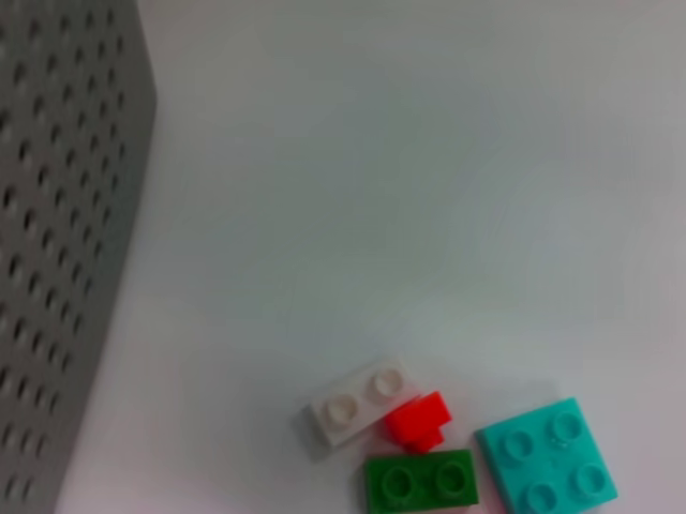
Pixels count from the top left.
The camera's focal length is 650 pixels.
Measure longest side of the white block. 0.030 meters.
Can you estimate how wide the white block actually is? 0.015 meters.
